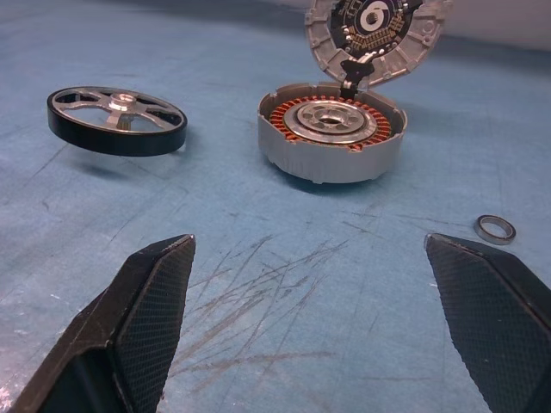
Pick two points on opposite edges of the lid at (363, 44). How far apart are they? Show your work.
True size ≈ 9.1 cm
Edge pixels: (310, 44), (434, 44)
Size in the image = 434 - 310 = 124 px
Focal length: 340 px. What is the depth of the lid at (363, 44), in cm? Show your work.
Distance = focal length · true size / size in the image = 340 · 9.1 / 124 = 25.0 cm
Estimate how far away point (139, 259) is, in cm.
7.8
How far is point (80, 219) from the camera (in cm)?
19.3
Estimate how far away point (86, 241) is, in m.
0.181
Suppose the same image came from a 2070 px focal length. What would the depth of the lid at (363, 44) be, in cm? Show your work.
Distance = focal length · true size / size in the image = 2070 · 9.1 / 124 = 151.9 cm
